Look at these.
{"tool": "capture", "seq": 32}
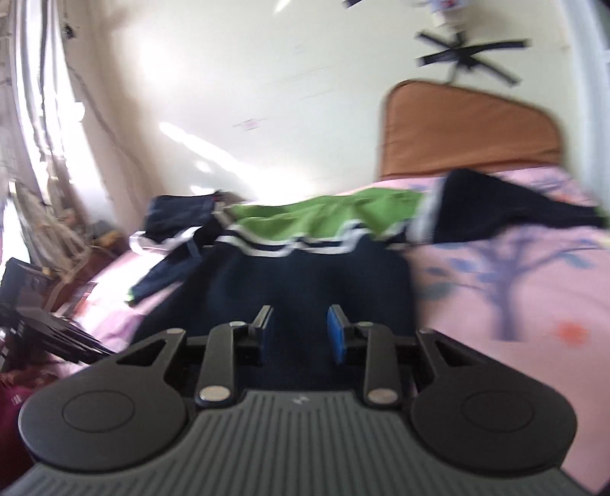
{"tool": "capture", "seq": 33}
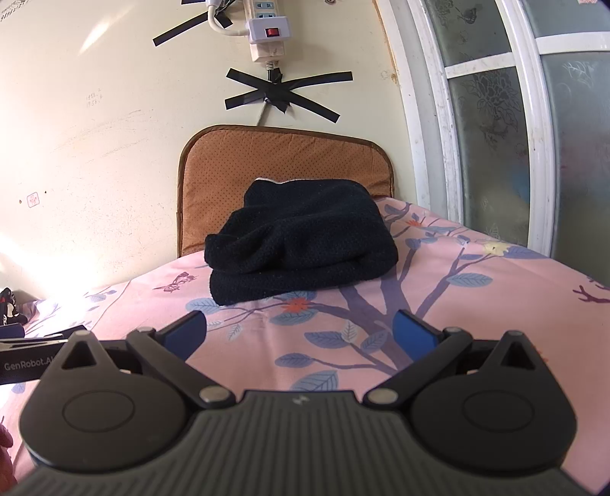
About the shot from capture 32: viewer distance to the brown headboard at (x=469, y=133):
36.1 cm
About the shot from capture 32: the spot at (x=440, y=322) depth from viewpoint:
19.1 cm
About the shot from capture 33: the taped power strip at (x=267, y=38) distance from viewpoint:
29.9 cm
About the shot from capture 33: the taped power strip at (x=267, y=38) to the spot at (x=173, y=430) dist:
40.8 cm
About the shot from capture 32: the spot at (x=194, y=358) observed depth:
8.0 cm
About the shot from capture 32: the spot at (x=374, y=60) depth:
37.6 cm
